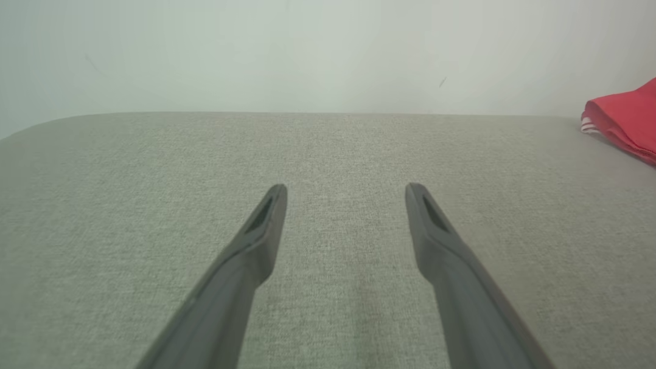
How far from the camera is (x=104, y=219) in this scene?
0.209 metres

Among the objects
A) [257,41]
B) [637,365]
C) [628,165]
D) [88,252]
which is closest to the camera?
[637,365]

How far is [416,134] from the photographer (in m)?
0.330

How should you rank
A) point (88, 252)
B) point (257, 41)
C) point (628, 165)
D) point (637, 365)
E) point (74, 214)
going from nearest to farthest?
point (637, 365) < point (88, 252) < point (74, 214) < point (628, 165) < point (257, 41)

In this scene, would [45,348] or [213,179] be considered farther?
[213,179]

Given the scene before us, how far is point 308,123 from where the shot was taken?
353mm

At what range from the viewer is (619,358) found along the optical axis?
13.7 cm

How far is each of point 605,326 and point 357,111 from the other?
0.475m

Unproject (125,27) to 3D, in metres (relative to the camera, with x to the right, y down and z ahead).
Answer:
(-0.315, -0.245, 0.461)

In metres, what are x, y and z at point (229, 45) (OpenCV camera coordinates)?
(-0.160, -0.228, 0.486)

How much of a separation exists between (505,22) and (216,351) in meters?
0.623

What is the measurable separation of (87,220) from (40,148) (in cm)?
17.1

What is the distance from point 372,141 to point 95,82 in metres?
0.498

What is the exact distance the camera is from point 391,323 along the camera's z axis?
0.151 meters

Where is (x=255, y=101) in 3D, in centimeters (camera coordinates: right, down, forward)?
(-12.9, -14.9, 54.0)

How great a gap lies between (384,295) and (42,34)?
2.078 ft

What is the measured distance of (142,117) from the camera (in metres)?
0.375

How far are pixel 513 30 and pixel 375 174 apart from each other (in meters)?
0.455

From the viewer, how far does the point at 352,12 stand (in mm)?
469

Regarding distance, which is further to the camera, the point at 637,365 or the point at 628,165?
the point at 628,165

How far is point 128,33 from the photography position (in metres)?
0.465

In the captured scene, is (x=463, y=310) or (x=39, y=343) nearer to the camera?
(x=463, y=310)

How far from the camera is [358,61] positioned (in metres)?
0.511
